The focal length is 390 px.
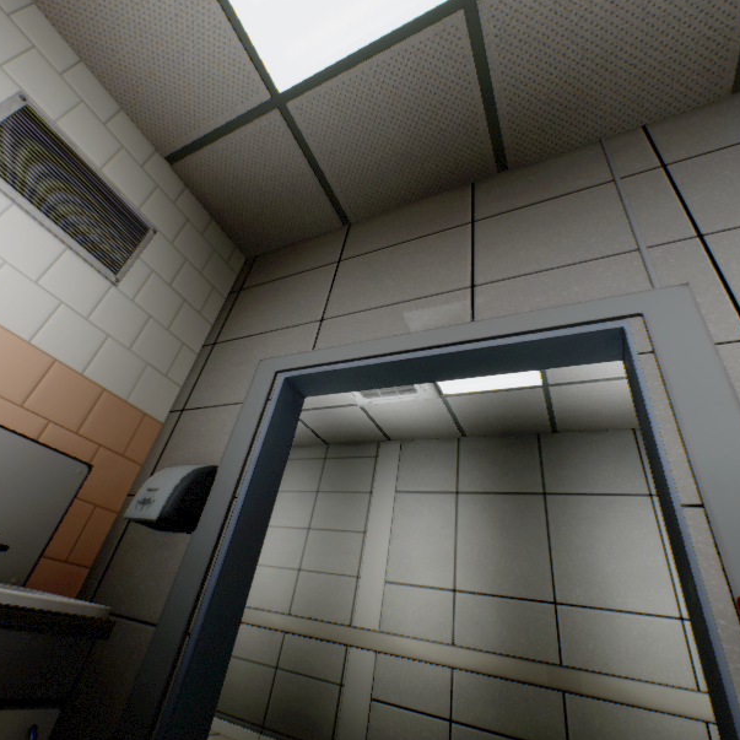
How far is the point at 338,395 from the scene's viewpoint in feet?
14.9

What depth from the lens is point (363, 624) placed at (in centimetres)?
414

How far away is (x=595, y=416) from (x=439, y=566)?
7.37ft

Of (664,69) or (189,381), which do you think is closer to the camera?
(664,69)

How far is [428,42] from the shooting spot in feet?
5.87

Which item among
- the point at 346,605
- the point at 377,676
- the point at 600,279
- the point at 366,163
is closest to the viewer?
the point at 600,279

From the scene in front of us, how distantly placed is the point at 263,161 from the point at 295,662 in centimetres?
480

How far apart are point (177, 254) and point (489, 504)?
3.84 metres

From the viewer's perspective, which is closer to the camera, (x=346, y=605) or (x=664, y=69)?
(x=664, y=69)

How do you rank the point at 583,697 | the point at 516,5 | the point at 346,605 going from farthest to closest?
the point at 346,605, the point at 583,697, the point at 516,5

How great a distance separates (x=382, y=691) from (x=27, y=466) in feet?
12.3

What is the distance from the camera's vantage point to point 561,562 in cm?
376

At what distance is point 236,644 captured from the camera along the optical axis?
4.61 metres

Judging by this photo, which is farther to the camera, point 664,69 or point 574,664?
point 574,664

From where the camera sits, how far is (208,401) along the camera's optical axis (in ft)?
7.06

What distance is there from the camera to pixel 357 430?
17.1 feet

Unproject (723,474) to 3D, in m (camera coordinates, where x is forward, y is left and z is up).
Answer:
(1.01, -0.89, -0.26)

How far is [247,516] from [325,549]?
355 centimetres

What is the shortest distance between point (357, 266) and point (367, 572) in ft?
11.8

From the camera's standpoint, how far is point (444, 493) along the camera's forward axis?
15.1 ft

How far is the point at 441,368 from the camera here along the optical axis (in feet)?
5.71

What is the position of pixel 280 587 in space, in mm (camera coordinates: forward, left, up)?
(4793, 1104, -2658)

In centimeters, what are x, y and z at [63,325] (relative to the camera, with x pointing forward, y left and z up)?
(181, 145, 21)
